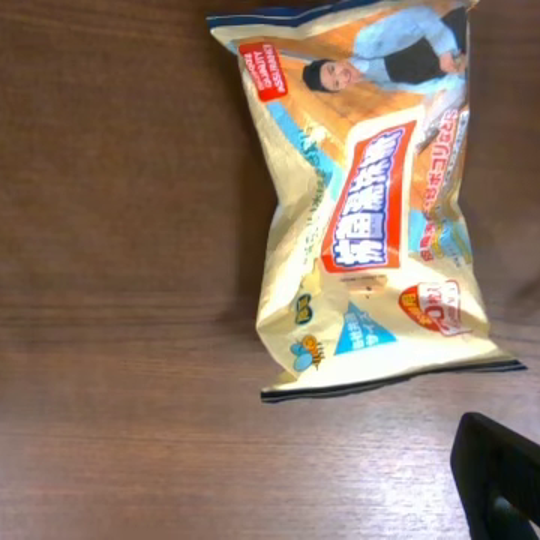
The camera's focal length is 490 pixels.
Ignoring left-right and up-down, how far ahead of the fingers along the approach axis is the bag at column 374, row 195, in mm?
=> 169
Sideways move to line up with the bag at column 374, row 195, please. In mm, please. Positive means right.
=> +80
